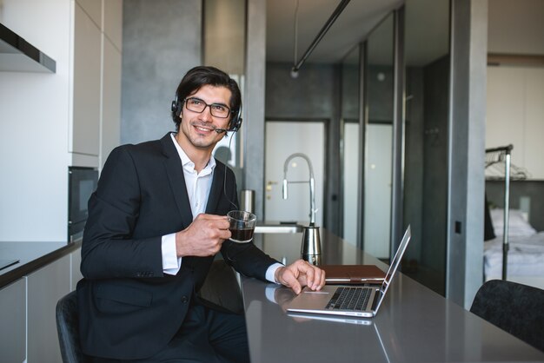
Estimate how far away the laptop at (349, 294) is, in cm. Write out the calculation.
Endpoints: (285, 311), (410, 232)
Actual span ≈ 42.2 cm
Apparent span = √((410 - 285)² + (311 - 232)²) = 148 px
Focal length ≈ 470 px
Distance from the camera = focal length × actual span / apparent span = 470 × 42.2 / 148 = 134.0 cm
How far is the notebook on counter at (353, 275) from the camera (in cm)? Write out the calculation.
Endpoints: (325, 274), (386, 274)
Actual span ≈ 22.2 cm
Apparent span = 386 - 325 = 61 px
Distance from the camera = focal length × actual span / apparent span = 470 × 22.2 / 61 = 171.0 cm
